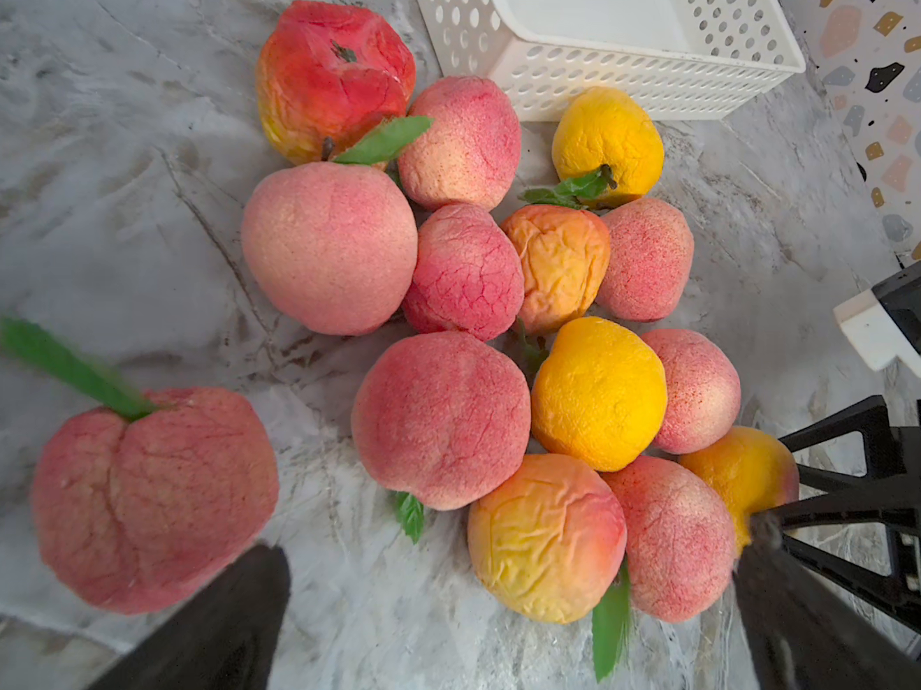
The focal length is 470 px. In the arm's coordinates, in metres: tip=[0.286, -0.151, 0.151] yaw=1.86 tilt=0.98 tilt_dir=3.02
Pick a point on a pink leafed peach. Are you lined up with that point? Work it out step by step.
Pink leafed peach: at (154, 494)
Spot straight below the gripper: (348, 537)
Error right in the picture ≈ -0.069 m
Error up in the picture ≈ 0.014 m
Picture right, in the arm's axes = (cos(yaw), sin(yaw)) = (cos(1.86), sin(1.86)) = (-0.285, 0.958)
Picture up, in the arm's axes = (-sin(yaw), cos(yaw)) = (-0.958, -0.285)
Move = error right * picture right + error up * picture up = -0.069 * (-0.285, 0.958) + 0.014 * (-0.958, -0.285) = (0.006, -0.070) m
Goal = tip + move = (0.286, -0.151) + (0.006, -0.070) = (0.292, -0.221) m
Distance to move = sqrt(0.006^2 + (-0.070)^2) = 0.070 m
Lined up (within 0.02 m)? 0.070 >= 0.02, so no
